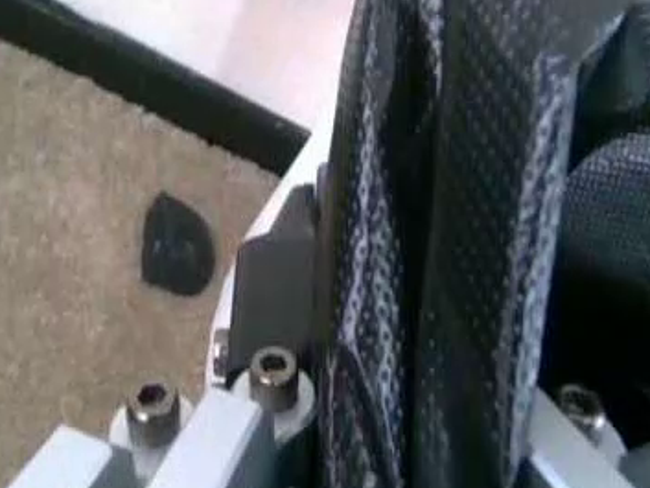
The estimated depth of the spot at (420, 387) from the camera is 8.1 cm.
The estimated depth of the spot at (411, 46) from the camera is 8.2 cm.
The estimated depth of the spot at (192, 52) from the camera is 44.0 cm.
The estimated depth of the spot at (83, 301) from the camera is 41.0 cm.
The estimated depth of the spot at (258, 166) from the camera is 52.3 cm.
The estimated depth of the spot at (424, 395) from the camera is 8.0 cm.
